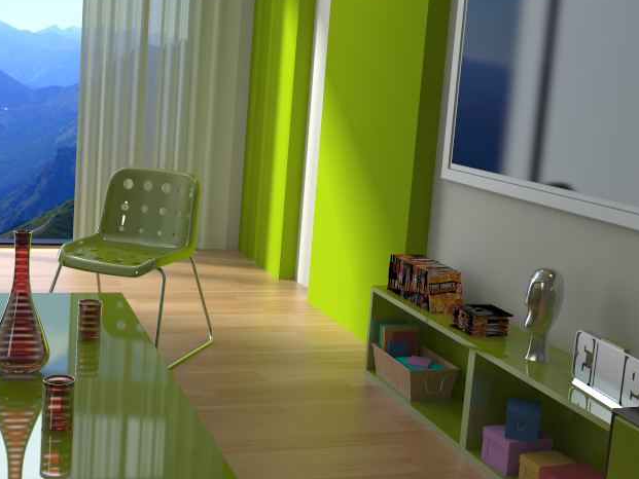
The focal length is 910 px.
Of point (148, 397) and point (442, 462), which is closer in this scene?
point (148, 397)

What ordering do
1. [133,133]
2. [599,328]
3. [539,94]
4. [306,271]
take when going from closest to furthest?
[599,328] < [539,94] < [306,271] < [133,133]

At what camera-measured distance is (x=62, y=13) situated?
446 inches

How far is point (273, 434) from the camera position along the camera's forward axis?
3149mm

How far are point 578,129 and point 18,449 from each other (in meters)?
1.96

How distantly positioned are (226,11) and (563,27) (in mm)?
3223

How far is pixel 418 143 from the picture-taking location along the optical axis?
3.87 metres

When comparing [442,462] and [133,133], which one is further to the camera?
[133,133]

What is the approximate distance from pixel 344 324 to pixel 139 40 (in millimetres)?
2365

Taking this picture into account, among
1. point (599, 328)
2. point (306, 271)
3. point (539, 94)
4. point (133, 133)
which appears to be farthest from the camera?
point (133, 133)

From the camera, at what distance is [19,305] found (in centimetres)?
245

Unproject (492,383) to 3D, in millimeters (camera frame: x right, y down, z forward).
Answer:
(574, 480, 3116)

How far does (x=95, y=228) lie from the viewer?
5.83 metres

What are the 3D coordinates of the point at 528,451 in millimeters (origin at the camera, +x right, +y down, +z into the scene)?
(656, 669, 2969)

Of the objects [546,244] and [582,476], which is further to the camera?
[546,244]

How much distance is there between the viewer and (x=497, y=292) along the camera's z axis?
3473mm

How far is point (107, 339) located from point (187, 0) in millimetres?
3387

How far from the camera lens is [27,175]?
1162 centimetres

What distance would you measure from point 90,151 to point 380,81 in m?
2.29

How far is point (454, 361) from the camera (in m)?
3.70

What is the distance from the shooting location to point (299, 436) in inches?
124

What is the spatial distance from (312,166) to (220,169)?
0.97 meters

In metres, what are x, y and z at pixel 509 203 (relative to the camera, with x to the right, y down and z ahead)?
(0.69, -0.14, 3.40)
